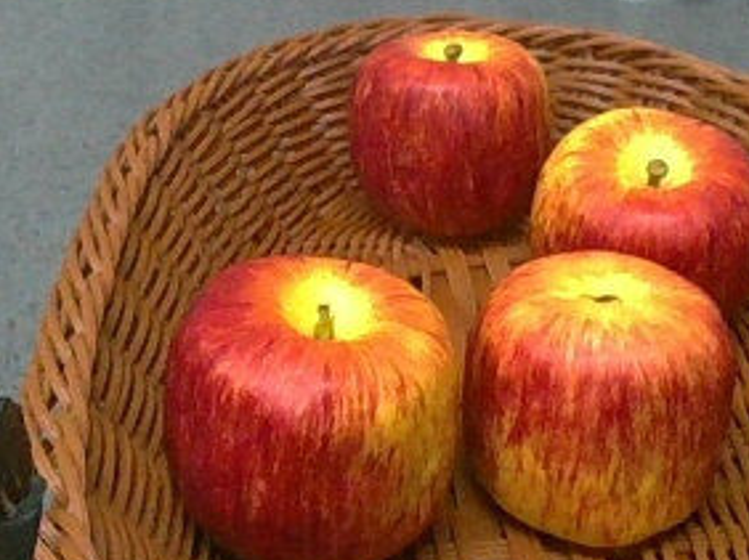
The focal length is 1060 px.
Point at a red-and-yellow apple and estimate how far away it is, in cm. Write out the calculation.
Location: (450, 112)
Edge pixels: (450, 30), (450, 237)
Size in pixels = 237 - 30 = 207 px
True size ≈ 7.2 cm
Depth = focal length * true size / size in pixels = 1060 * 7.2 / 207 = 36.9 cm
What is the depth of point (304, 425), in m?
0.216
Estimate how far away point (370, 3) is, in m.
0.641
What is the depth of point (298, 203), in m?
0.390
